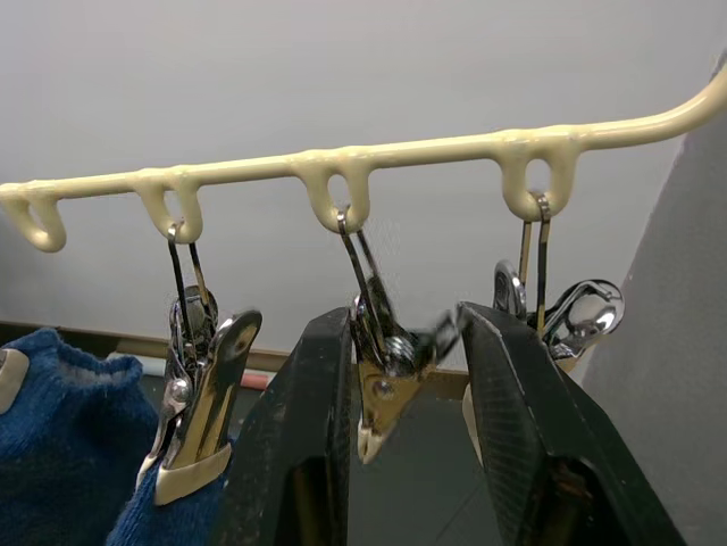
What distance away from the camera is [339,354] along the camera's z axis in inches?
3.11

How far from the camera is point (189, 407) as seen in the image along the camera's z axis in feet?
0.39

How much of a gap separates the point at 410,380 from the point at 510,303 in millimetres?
32

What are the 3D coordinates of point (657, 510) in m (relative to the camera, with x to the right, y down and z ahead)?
(0.038, 0.031, 0.058)

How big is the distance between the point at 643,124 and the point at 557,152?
21 millimetres

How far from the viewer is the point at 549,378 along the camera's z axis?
7.1 centimetres

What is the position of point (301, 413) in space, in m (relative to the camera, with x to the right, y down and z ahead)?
(-0.010, 0.021, 0.066)

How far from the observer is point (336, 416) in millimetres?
67

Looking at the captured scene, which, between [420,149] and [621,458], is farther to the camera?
[420,149]

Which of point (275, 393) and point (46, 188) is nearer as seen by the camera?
point (275, 393)

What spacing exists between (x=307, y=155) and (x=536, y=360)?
2.77 inches

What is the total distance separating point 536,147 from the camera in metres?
0.09

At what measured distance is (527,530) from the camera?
6.5 centimetres

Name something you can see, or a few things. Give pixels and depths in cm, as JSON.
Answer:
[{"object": "empty metal clip", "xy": [379, 375], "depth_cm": 11.0}]

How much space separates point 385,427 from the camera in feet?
0.35

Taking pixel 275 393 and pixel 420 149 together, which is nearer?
pixel 275 393

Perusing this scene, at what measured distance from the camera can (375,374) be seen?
112mm
